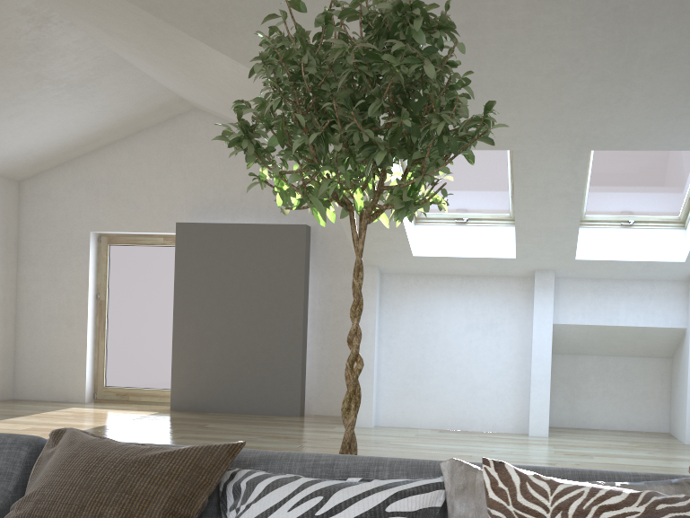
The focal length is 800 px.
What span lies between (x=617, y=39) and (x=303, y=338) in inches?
210

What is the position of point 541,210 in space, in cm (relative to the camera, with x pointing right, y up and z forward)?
(175, 44, 706)

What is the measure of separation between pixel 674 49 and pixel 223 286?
5.98 m

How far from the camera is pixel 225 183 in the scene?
33.1ft

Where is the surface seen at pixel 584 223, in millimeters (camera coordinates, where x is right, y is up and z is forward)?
(2371, 363, 7795)

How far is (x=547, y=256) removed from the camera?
7.80m

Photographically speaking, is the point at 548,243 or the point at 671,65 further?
the point at 548,243

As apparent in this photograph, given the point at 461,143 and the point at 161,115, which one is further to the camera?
the point at 161,115

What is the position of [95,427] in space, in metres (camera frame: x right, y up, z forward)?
(-2.39, -1.62, 7.78)

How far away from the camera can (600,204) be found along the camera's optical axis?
755cm

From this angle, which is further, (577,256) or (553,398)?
(553,398)

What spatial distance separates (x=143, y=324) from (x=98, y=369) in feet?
2.72

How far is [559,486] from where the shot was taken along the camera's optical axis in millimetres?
1497

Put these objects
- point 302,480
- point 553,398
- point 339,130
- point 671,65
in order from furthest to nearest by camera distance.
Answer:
1. point 553,398
2. point 671,65
3. point 339,130
4. point 302,480

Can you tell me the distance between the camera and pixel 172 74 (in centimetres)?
817

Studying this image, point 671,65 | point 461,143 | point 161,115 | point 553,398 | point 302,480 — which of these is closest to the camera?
point 302,480

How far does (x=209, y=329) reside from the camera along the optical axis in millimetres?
9621

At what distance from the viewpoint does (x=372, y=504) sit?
1673 millimetres

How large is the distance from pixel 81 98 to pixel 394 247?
3.81 m

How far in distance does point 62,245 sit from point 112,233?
2.06 ft

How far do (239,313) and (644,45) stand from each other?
19.0 feet

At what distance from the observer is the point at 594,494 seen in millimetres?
1464

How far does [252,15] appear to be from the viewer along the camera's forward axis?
5455 millimetres
